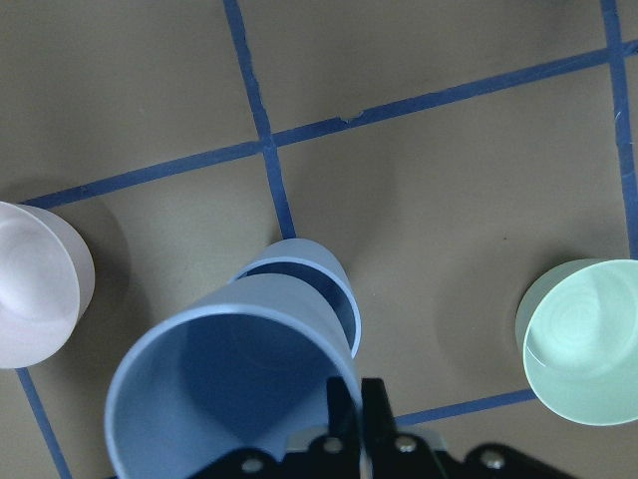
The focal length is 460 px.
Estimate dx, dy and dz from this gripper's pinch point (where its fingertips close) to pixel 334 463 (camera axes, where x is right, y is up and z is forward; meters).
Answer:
(-0.009, 0.007, -0.054)

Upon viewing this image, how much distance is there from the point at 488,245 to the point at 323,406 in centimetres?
20.0

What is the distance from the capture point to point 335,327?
0.608ft

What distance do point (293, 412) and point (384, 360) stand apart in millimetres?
170

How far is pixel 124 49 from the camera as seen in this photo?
12.37 inches

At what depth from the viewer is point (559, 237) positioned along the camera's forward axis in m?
0.34

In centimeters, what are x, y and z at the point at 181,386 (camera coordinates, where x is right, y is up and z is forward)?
(-5.6, -5.9, 18.6)

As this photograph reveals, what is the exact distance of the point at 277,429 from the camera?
19.3 cm

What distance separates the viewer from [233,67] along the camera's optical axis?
0.32 m

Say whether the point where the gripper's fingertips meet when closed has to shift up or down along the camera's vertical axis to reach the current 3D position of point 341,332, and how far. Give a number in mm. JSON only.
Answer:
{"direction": "up", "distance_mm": 19}

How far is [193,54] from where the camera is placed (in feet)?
1.03

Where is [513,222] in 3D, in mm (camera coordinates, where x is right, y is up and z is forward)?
(141, 14, 337)

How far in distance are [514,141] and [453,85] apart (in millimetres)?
59

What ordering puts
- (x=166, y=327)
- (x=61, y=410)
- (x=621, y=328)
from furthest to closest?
(x=61, y=410)
(x=621, y=328)
(x=166, y=327)

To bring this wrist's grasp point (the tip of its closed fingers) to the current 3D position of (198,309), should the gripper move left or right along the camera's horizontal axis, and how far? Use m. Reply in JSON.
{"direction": "left", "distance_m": 0.048}

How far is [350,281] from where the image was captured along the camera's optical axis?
13.68 inches

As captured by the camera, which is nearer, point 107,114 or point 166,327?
point 166,327

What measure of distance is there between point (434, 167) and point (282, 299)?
206mm

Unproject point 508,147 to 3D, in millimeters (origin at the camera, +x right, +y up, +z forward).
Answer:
(133, 66, 325)

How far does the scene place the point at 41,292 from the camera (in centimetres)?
34.3

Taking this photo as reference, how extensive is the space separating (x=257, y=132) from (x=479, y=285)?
0.651 feet

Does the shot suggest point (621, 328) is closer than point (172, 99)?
No

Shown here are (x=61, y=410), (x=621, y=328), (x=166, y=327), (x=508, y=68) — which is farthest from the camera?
(x=61, y=410)

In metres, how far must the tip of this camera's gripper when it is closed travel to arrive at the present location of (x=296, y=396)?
0.06

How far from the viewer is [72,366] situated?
1.187ft

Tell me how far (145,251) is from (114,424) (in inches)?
8.39
